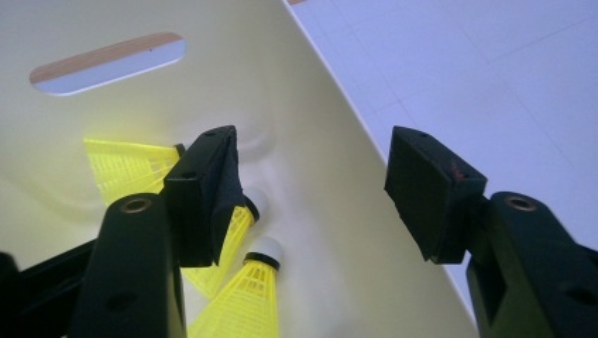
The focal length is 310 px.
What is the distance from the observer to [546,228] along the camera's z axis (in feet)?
0.212

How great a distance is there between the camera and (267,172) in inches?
10.39

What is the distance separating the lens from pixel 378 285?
0.793ft

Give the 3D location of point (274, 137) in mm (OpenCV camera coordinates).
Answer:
(-22, -29, 275)

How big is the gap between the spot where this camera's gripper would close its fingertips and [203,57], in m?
0.131

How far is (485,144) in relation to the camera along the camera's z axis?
298 mm

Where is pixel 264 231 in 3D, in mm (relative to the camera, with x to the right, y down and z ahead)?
(-28, 50, 246)

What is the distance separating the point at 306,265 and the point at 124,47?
19.8 centimetres

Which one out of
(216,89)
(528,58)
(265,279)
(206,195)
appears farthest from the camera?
(528,58)

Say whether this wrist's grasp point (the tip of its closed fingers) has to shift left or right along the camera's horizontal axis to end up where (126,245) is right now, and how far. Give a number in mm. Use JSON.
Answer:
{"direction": "left", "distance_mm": 40}

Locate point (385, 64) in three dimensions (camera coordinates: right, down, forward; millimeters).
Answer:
(90, -110, 319)

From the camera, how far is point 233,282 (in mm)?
203

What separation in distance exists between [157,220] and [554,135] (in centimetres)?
38.0

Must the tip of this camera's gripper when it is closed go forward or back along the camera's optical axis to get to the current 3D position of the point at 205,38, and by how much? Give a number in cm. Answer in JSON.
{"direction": "forward", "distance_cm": 7.8}

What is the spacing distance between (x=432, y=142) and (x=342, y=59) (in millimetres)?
243

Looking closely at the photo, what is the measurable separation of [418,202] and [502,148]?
0.265 metres

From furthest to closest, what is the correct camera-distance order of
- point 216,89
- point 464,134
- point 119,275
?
point 464,134, point 216,89, point 119,275

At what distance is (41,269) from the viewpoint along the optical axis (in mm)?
65

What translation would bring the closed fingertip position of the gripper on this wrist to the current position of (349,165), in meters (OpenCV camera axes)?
(0.040, 0.001, 0.167)

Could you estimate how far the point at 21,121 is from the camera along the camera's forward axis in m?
0.179

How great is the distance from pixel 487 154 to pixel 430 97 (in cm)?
7.7

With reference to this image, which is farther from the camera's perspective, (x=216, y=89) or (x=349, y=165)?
(x=349, y=165)

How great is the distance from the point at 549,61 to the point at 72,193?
1.605 ft

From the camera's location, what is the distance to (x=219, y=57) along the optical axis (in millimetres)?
202

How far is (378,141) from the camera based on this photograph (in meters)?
0.288

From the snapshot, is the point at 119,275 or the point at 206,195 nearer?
the point at 119,275

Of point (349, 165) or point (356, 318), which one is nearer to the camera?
point (356, 318)
